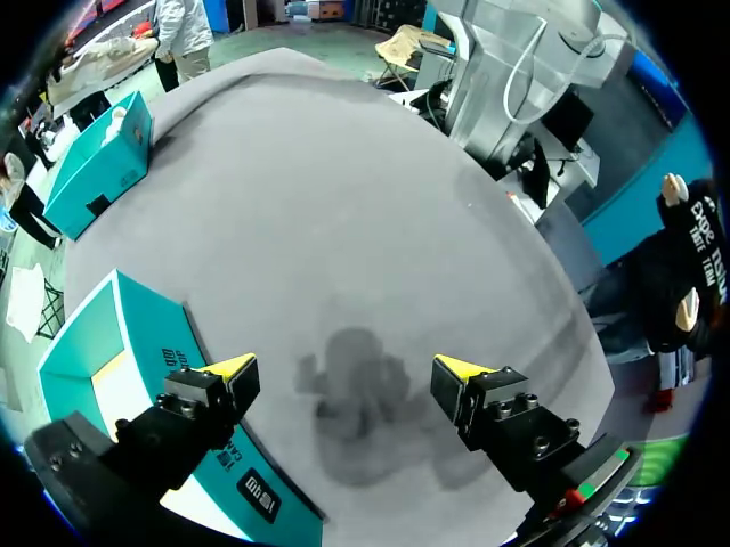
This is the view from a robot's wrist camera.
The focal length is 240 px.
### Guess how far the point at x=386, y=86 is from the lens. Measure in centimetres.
Roughly 181.6 centimetres

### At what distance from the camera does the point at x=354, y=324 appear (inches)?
Roughly 11.7 inches

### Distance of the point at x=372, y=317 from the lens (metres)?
Roughly 0.302 metres

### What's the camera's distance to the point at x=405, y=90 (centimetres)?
Roughly 177.2 centimetres

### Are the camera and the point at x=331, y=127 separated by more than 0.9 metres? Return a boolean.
False

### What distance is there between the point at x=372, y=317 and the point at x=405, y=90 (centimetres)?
Roughly 235.2 centimetres

